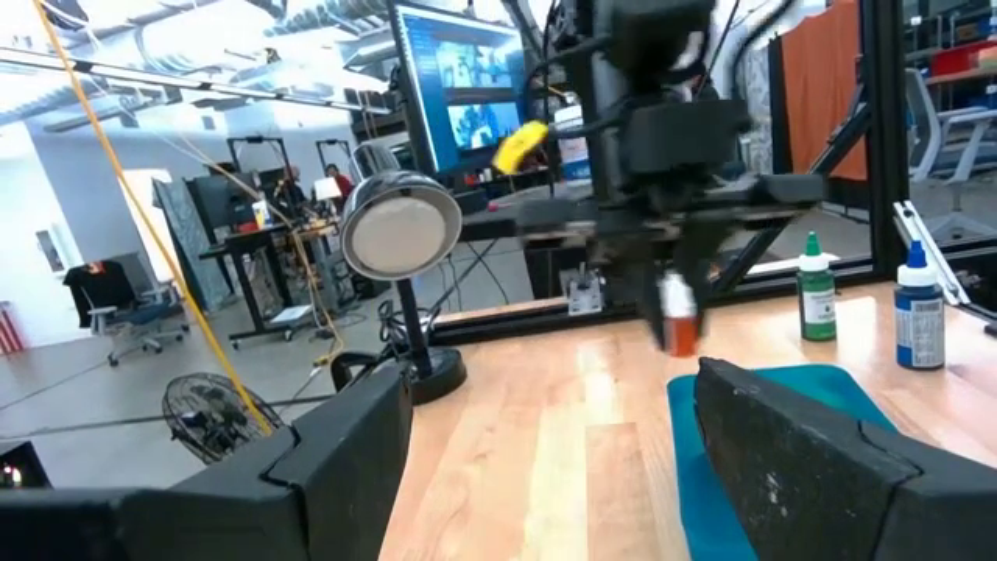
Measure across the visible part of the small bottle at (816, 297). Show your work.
Real size ≈ 12.1 cm
Edges: (813, 232), (818, 340)
Apparent size = √((818 − 813)² + (340 − 232)²) = 108 px
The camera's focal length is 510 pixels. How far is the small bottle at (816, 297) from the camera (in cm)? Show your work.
Distance = focal length × real size ÷ apparent size = 510 × 12.1 ÷ 108 = 57.1 cm
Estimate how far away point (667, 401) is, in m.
0.506
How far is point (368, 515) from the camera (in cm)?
8.0
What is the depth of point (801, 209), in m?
0.291
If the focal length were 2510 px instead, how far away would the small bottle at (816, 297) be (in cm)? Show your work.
Distance = focal length × real size ÷ apparent size = 2510 × 12.1 ÷ 108 = 281.2 cm
